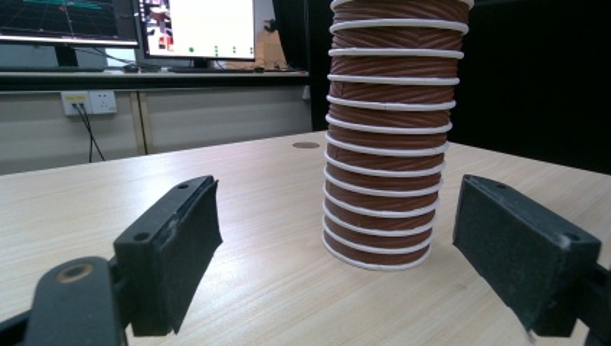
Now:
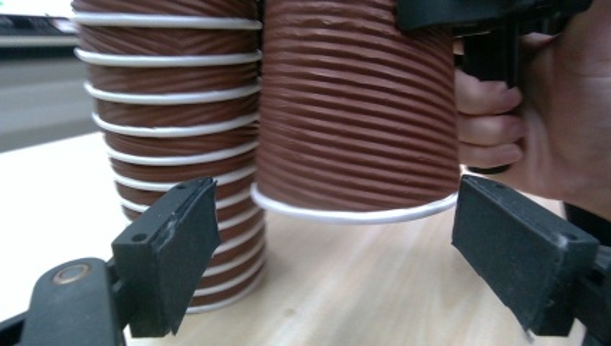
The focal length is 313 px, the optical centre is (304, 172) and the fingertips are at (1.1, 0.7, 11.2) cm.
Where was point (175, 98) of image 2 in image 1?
[407, 80]
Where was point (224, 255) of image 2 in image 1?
[403, 223]
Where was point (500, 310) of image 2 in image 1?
out of view
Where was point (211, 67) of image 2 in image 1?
[437, 58]
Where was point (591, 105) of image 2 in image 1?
out of view
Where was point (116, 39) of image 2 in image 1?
[372, 37]
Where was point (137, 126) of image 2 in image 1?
[370, 100]
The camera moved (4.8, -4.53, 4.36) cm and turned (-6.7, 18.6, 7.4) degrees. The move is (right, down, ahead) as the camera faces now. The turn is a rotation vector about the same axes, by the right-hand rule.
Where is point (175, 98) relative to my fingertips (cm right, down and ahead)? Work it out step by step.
Same point in image 1: (407, 80)
Lens distortion: small
Corrected for the turn = (407, 80) rotated by (6.7, -18.6, -7.4) degrees = (289, 38)
Disparity in x = 289 − 175 = 114 px
Pixels from centre = 289 − 304 = -15 px
Depth = (focal length × move right − pixels from centre × move ahead) / disparity = (313 × 4.8 − (-15) × 4.36) / 114 = (1502.4 − (-65.4)) / 114 = 1567.8 / 114 = 13.8 cm
Right of the camera = (x − centre x) × depth / focal length = (175 − 304) × 13.8 / 313 = -5.7 cm
Down from the camera = (y − centre y) × depth / focal length = (98 − 172) × 13.8 / 313 = -3.3 cm
From the fingertips = (right, down, depth) − fingertips = (-5.7, -3.3, 13.8) − (1.1, 0.7, 11.2) = (-6.8, -4.0, 2.6) cm
Is that point where the fingertips would close? no
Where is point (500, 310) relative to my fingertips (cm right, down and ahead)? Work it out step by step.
Same point in image 1: out of view, so can't triangulate
Depth by eye ≈ 19.6 cm
Right of the camera ≈ 12.5 cm
Down from the camera ≈ 8.8 cm
From the fingertips = (right, down, depth) − fingertips = (12.5, 8.8, 19.6) − (1.1, 0.7, 11.2) = (11.4, 8.1, 8.4) cm
Is that point where the fingertips would close? no
